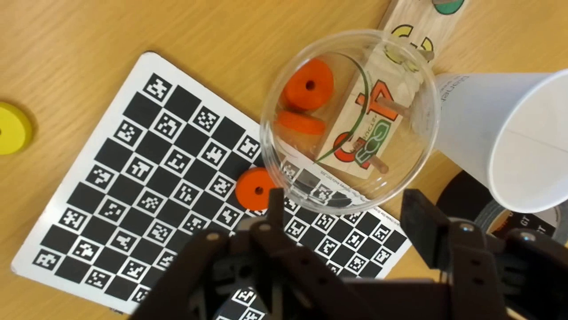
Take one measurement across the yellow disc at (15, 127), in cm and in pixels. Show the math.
Physical span ≈ 3.0 cm
Edge pixels: (15, 108), (15, 151)
Span in the image = 151 - 108 = 43 px
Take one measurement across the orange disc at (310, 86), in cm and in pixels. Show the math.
Physical span ≈ 4.0 cm
Edge pixels: (288, 105), (331, 70)
Span in the image = √((331 - 288)² + (105 - 70)²) = 55 px
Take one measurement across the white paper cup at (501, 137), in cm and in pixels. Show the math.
Physical span ≈ 8.2 cm
Edge pixels: (501, 74), (501, 205)
Span in the image = 205 - 74 = 131 px
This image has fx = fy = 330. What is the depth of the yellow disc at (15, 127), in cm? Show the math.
Depth = focal length · physical span / span in the image = 330 · 3.0 / 43 = 23.0 cm
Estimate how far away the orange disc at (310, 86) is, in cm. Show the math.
Depth = focal length · physical span / span in the image = 330 · 4.0 / 55 = 24.0 cm
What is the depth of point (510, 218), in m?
0.352
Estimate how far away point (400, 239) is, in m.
0.328
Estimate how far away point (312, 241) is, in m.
0.303
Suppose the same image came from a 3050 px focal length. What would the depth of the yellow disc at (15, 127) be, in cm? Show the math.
Depth = focal length · physical span / span in the image = 3050 · 3.0 / 43 = 212.8 cm
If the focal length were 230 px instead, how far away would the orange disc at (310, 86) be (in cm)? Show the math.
Depth = focal length · physical span / span in the image = 230 · 4.0 / 55 = 16.7 cm
